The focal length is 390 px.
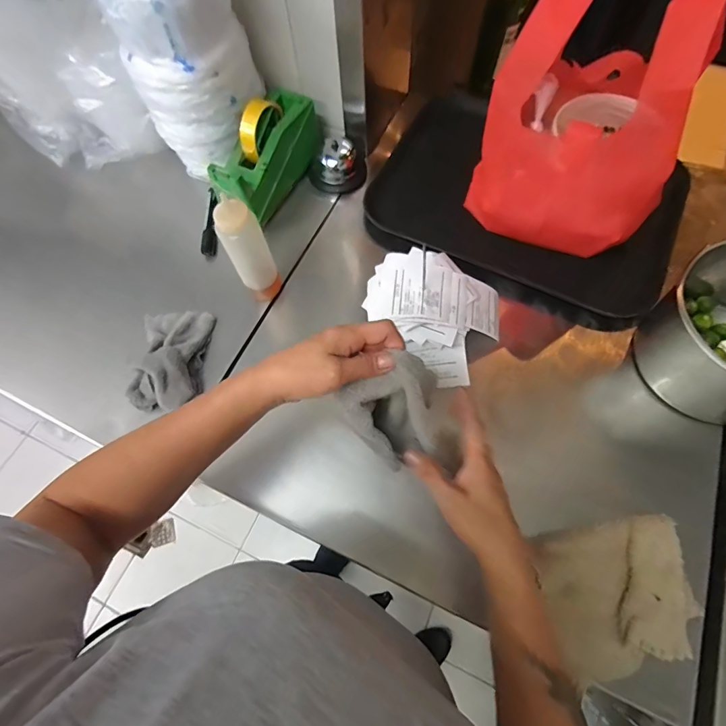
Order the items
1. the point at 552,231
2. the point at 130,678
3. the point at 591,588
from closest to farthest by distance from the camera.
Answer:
1. the point at 130,678
2. the point at 591,588
3. the point at 552,231

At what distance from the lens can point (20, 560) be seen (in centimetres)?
23.0

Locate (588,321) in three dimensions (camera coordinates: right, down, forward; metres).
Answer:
(0.315, -0.058, 0.545)

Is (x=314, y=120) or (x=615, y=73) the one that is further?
(x=314, y=120)

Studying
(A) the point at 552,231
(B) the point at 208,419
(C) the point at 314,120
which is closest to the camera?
(B) the point at 208,419

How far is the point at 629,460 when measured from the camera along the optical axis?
0.529m

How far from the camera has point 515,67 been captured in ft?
1.302

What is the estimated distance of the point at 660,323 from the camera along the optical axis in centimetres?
48.6

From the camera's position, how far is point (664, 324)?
18.78 inches

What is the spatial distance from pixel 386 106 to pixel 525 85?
15.26 inches

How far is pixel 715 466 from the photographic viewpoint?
457 millimetres

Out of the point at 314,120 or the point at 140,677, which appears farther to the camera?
the point at 314,120

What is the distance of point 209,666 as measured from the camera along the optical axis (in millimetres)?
193

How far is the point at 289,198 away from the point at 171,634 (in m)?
0.615

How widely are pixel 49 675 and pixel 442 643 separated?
3.639 ft

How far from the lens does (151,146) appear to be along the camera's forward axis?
2.303 ft

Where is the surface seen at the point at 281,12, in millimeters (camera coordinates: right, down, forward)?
(-116, -496, 553)

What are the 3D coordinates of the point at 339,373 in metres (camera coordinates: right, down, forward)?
(-0.020, 0.009, 0.334)

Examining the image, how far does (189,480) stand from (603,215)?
55.9 cm

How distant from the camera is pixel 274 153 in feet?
1.909

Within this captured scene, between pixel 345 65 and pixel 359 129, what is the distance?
9.3cm

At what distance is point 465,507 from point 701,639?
29.0 centimetres

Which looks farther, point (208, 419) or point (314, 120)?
point (314, 120)
